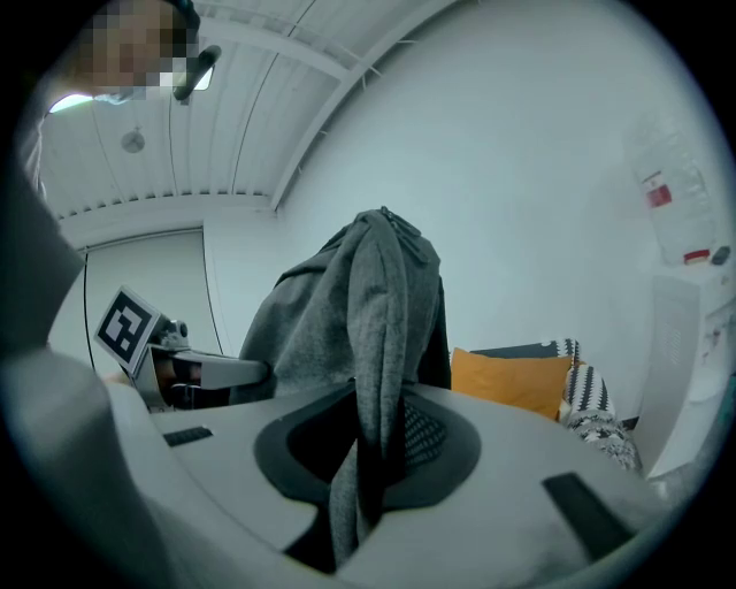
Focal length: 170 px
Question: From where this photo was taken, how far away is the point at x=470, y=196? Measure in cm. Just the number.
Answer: 70.9

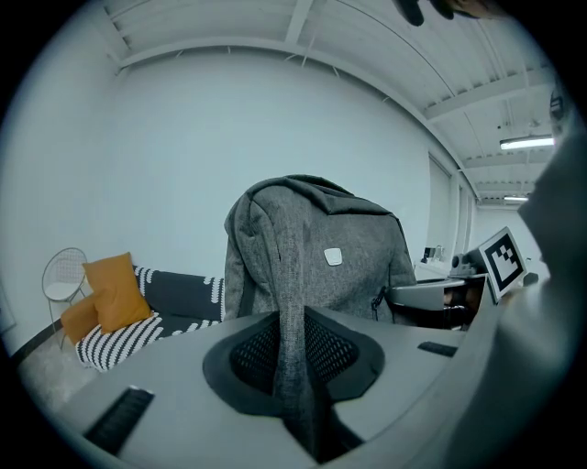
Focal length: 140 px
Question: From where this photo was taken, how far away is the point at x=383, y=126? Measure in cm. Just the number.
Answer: 113.2

